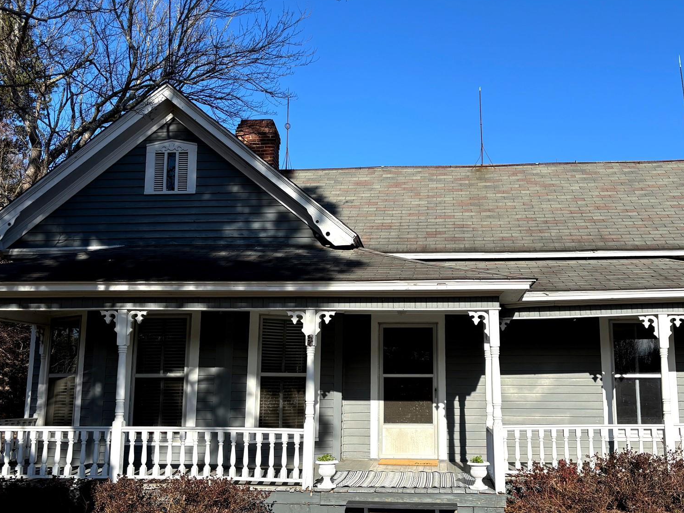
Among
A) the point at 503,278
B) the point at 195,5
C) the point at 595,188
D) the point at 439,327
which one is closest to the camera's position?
the point at 503,278

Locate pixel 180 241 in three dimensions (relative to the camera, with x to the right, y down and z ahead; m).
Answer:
(-2.74, -0.24, 11.57)

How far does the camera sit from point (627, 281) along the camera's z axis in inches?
379

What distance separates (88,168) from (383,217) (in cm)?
539

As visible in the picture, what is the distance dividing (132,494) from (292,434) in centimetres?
264

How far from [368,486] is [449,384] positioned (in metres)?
2.67

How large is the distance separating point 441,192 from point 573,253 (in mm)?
3622

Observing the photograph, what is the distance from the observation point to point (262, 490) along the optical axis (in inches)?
334

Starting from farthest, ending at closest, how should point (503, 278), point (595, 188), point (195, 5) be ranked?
point (195, 5) → point (595, 188) → point (503, 278)

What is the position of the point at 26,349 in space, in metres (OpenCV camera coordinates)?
(-9.13, 2.73, 19.81)

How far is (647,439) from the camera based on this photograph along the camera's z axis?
9.86 m

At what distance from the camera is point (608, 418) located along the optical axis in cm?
1030

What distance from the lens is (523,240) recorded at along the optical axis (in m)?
11.7

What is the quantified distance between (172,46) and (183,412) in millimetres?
10652

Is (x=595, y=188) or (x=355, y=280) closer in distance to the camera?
(x=355, y=280)

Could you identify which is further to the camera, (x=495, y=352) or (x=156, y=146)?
(x=156, y=146)

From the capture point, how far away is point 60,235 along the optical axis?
1182 cm

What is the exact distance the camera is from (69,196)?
11.9 m

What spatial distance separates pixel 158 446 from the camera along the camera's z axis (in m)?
9.02

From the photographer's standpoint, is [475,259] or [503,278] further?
[475,259]

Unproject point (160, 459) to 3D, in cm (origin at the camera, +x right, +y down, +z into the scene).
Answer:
(-289, 324, 1063)

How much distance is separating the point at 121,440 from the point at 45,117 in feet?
31.8

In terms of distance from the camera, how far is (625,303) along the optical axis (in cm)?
943
